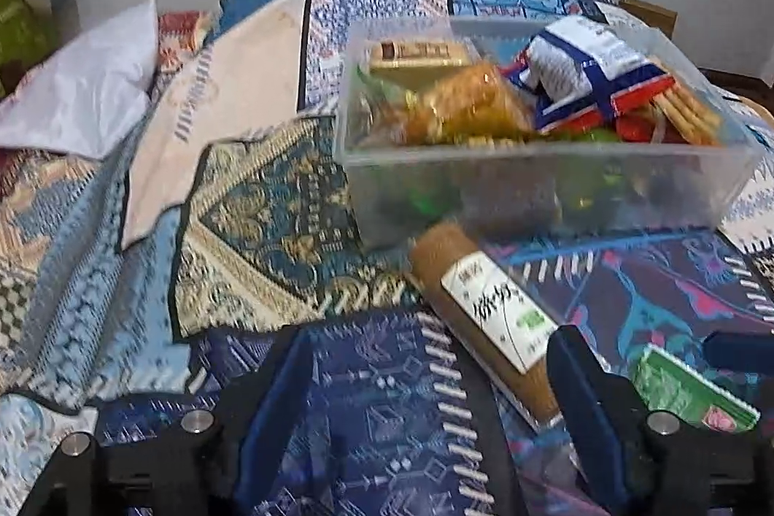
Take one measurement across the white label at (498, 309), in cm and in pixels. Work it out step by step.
Actual size ≈ 2.5 cm
Edge pixels: (481, 328), (520, 288)
Size in pixels = sqrt((520 - 481)^2 + (328 - 288)^2) = 56 px
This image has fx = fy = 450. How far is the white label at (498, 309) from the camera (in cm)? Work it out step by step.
Distance = focal length * actual size / size in pixels = 450 * 2.5 / 56 = 20.1 cm
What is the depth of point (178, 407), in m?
0.183
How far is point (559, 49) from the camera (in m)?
0.255
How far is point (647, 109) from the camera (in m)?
0.257
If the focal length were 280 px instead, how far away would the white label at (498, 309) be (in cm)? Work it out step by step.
Distance = focal length * actual size / size in pixels = 280 * 2.5 / 56 = 12.5 cm
